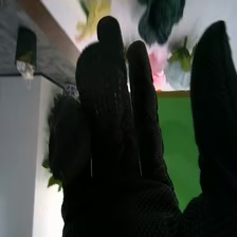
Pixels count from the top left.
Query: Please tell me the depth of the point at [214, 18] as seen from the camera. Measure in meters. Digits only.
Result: 0.14
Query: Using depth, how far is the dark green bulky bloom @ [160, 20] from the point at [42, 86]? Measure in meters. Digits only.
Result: 3.09
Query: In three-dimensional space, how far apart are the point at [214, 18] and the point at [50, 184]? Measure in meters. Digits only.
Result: 3.23
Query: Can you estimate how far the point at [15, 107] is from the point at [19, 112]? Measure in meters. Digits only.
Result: 0.13
